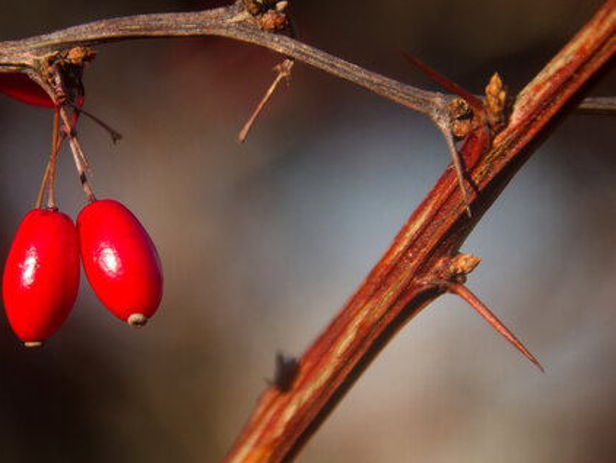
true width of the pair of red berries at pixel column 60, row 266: 0.01 m
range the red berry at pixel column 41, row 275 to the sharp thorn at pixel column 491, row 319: 0.03 m
